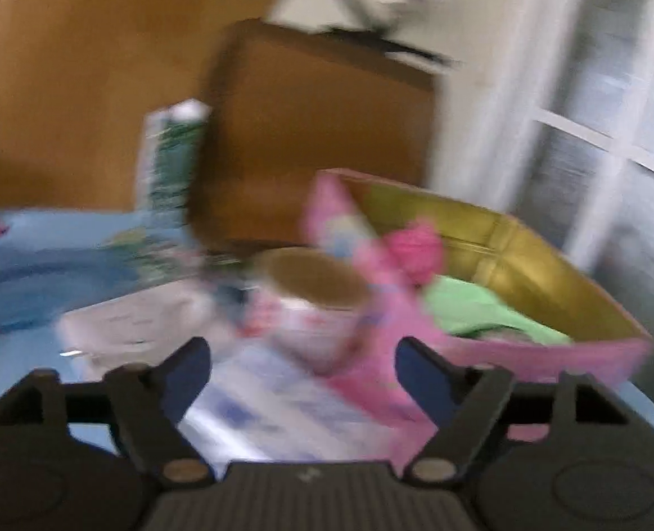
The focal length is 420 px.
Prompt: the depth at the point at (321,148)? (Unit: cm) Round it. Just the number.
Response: 51

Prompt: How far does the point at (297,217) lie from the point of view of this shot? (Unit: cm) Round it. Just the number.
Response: 52

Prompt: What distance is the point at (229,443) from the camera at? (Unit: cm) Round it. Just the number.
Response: 18

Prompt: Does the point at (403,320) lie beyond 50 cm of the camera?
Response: no

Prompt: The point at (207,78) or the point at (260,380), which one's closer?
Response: point at (260,380)

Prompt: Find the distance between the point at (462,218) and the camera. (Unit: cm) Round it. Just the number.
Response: 55

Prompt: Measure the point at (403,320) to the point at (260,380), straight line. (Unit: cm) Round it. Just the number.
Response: 9

